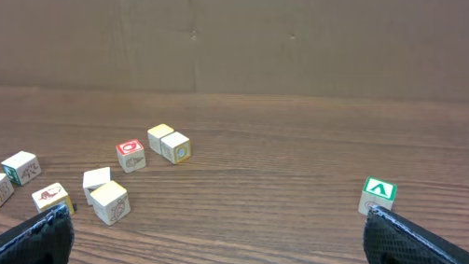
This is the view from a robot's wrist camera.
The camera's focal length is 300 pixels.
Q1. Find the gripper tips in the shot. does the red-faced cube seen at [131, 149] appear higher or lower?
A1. The red-faced cube seen at [131, 149] is higher in the shot.

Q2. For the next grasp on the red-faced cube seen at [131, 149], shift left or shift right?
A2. Easy: left.

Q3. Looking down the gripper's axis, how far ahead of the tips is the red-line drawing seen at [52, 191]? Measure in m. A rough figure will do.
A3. The red-line drawing seen at [52, 191] is 0.20 meters ahead.

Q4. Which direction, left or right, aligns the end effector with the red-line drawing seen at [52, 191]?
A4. Left, I think.

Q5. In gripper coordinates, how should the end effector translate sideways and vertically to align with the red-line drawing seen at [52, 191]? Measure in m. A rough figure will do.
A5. To line the gripper up with the red-line drawing seen at [52, 191] in its own frame, it should move 0.19 meters left and 0.15 meters down.

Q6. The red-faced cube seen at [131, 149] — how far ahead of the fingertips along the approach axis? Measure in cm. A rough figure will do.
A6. 28 centimeters ahead.

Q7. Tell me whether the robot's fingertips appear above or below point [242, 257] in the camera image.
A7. In the camera image, the robot's fingertips are above point [242, 257].

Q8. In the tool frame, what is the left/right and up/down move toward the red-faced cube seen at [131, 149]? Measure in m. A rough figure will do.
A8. In gripper coordinates, pointing the fingers straight at the red-faced cube seen at [131, 149] calls for a shift of 0.12 meters left and 0.15 meters down.

